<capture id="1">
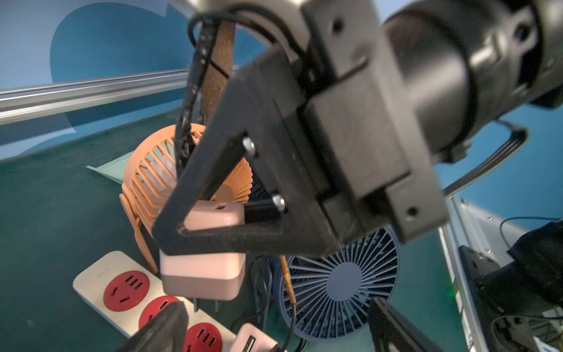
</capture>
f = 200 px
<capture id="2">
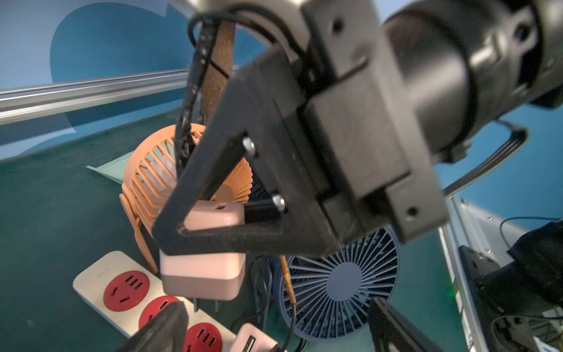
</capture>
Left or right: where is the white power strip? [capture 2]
left
